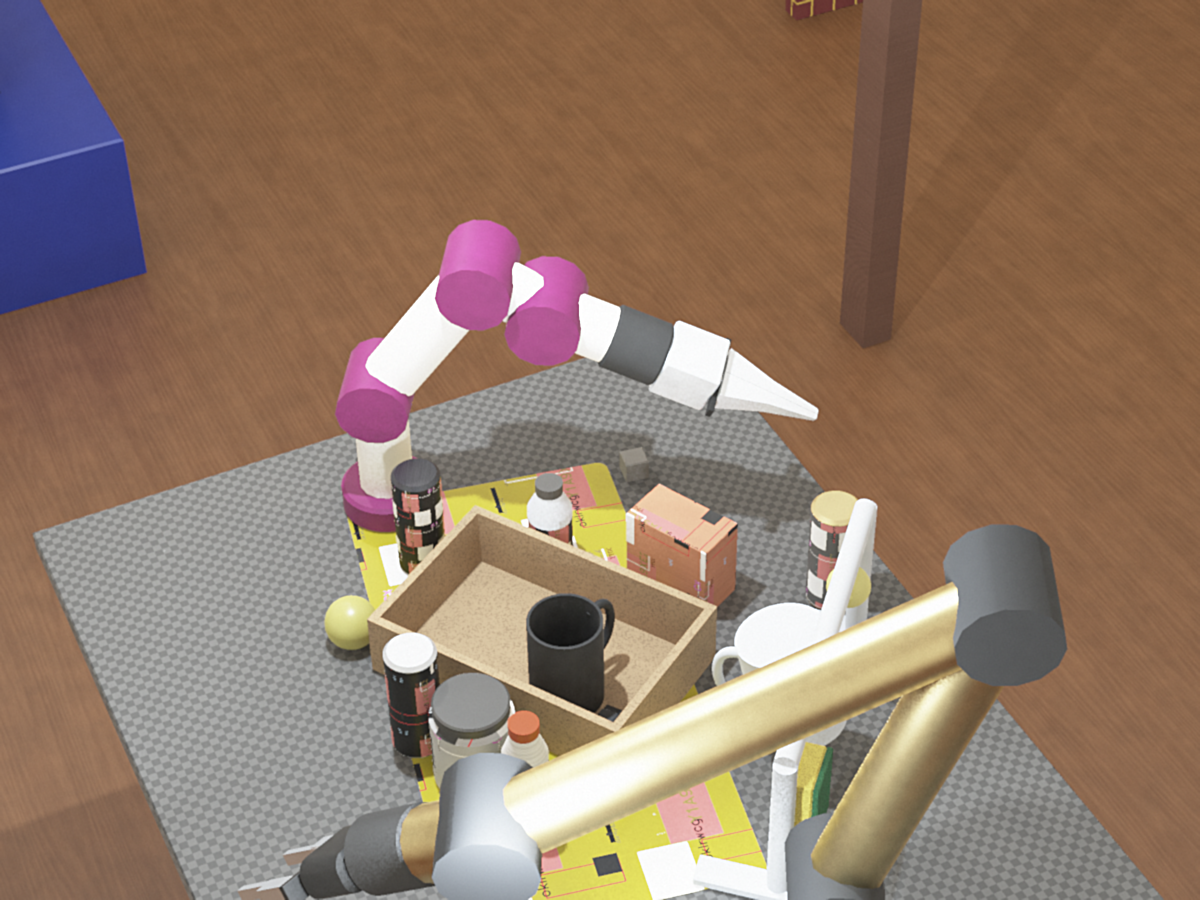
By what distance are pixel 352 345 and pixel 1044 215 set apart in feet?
4.15

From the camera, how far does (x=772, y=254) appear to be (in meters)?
4.06

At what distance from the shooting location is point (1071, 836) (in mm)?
2247

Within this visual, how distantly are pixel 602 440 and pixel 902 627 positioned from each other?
974mm

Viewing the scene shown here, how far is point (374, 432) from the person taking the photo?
2.49 m

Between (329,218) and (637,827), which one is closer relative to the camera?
(637,827)

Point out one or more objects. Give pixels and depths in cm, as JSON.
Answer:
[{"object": "jar", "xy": [467, 719], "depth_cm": 222.3}, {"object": "mug", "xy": [569, 648], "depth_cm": 228.7}]

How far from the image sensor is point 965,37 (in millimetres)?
4592

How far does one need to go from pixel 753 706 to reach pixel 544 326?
711 mm

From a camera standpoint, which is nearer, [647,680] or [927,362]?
[647,680]

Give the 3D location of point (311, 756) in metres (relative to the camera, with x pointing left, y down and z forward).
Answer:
(0.292, 0.310, 2.334)

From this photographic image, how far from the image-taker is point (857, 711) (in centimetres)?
177.1

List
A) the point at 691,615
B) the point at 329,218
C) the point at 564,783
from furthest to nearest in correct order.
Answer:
the point at 329,218 → the point at 691,615 → the point at 564,783

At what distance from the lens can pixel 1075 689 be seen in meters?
3.29

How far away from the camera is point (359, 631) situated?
2.41 metres

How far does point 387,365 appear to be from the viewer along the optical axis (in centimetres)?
244.6

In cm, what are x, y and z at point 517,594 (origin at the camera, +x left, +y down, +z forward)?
(8.9, 15.6, 249.8)

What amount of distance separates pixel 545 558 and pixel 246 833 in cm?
44.1
